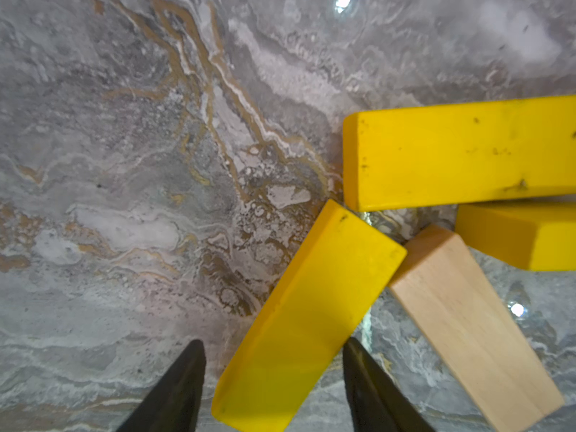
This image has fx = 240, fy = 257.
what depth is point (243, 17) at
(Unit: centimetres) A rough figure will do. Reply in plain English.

Point (243, 17) sits 8 centimetres from the camera.

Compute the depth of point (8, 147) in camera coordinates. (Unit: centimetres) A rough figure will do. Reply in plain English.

From the lens, point (8, 147) is about 8 centimetres away.

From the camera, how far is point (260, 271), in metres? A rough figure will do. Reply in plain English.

The camera is separated from point (260, 271) by 0.10 metres.

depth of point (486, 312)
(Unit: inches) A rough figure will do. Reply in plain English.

From the viewpoint of this photo, point (486, 312) is 4 inches away.

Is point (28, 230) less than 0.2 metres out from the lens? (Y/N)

Y

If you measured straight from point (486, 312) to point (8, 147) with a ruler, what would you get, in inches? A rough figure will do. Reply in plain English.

From point (486, 312) to point (8, 147) it is 7 inches.

